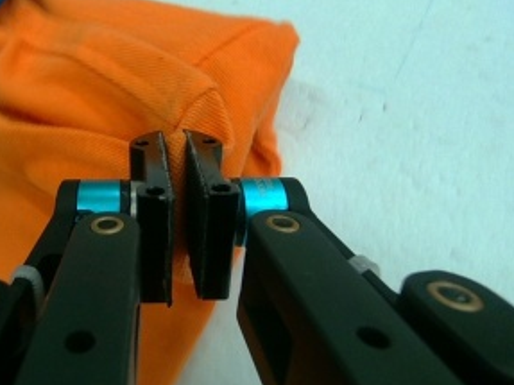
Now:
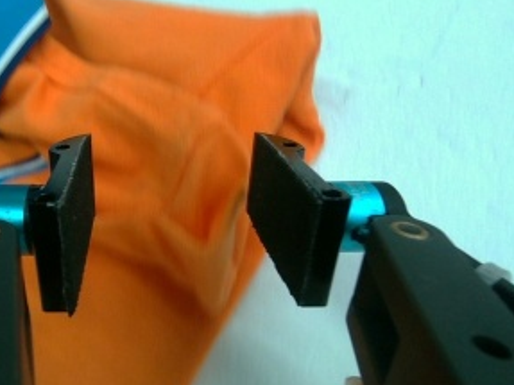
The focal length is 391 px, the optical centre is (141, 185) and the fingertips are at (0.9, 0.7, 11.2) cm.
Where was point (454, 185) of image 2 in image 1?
[416, 223]
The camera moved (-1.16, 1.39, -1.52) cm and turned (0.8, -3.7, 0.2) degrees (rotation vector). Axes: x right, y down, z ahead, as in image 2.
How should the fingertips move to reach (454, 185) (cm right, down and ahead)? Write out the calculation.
Same point in image 1: (416, 223)
Lens distortion: small
Corrected for the turn = (416, 223) rotated by (-0.8, 3.7, -0.2) degrees = (456, 230)
Parallax in y = 230 - 185 = 45 px
Pixels from centre = 230 - 185 = 45 px
Depth = (focal length * move down - pixels from centre * move ahead) / parallax = (391 * 1.39 - 45 * (-1.52)) / 45 = (543.49 - (-68.4)) / 45 = 611.89 / 45 = 13.6 cm
Right of the camera = (x - centre x) * depth / focal length = (454 - 141) * 13.6 / 391 = 10.9 cm
Down from the camera = (y - centre y) * depth / focal length = (185 - 185) * 13.6 / 391 = 0.0 cm
From the fingertips = (right, down, depth) - fingertips = (10.9, 0.0, 13.6) - (0.9, 0.7, 11.2) = (10.0, -0.7, 2.4) cm
Between the fingers? no
